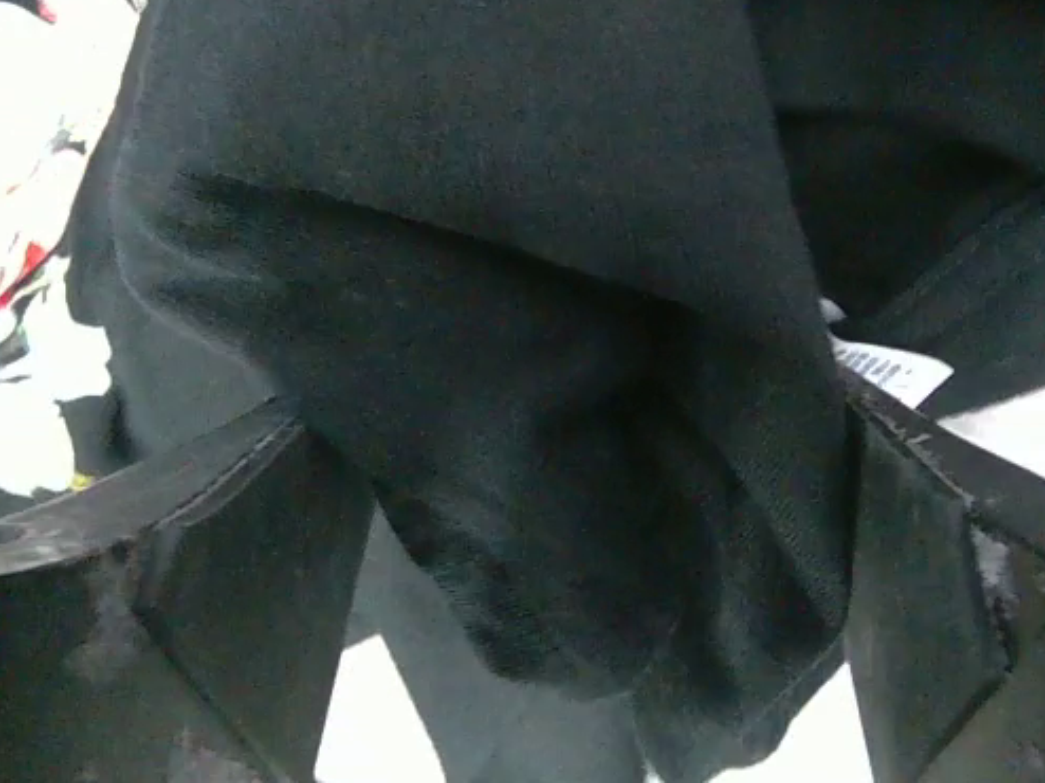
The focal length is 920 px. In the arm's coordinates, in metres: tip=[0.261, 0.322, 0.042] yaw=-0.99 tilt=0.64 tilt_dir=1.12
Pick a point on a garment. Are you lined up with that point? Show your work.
Garment: pixel (648, 53)
Where the gripper would land if lowered vertically: (593, 381)
Gap right in the picture: about 0.017 m
Gap up in the picture: about 0.056 m
Picture right, in the arm's axes = (cos(yaw), sin(yaw)) = (cos(-0.99), sin(-0.99)) = (0.549, -0.836)
Picture up, in the arm's axes = (-sin(yaw), cos(yaw)) = (0.836, 0.549)
Move = gap right * picture right + gap up * picture up = 0.017 * (0.549, -0.836) + 0.056 * (0.836, 0.549) = (0.056, 0.017) m
New position = tip + move = (0.261, 0.322) + (0.056, 0.017) = (0.317, 0.339) m
Distance to move = sqrt(0.056^2 + 0.017^2) = 0.059 m
Lined up (within 0.02 m)? 0.059 >= 0.02, so no
